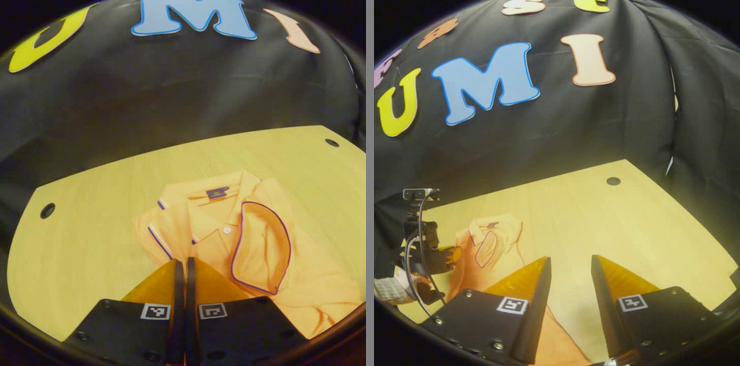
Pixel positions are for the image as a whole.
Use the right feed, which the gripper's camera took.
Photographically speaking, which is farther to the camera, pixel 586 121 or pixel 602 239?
pixel 586 121

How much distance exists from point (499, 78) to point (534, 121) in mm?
239

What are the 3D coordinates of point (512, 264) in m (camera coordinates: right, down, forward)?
(-0.109, 0.218, 0.334)

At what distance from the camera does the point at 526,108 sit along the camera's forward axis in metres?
0.530

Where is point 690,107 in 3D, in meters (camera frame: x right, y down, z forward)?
(0.472, -0.319, 0.378)

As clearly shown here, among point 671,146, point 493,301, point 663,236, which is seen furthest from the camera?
point 671,146

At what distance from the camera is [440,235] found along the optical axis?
0.470m

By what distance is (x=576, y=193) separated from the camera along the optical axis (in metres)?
0.555

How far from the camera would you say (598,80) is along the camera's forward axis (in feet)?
1.604

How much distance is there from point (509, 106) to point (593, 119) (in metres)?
0.321

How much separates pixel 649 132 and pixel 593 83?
1.061 feet

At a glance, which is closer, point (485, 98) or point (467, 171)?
point (485, 98)

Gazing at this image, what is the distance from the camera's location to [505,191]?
66.7cm

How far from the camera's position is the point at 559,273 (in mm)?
303

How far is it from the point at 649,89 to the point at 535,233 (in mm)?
715

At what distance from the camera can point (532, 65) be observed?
0.436 m

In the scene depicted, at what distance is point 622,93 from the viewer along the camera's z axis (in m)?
0.511
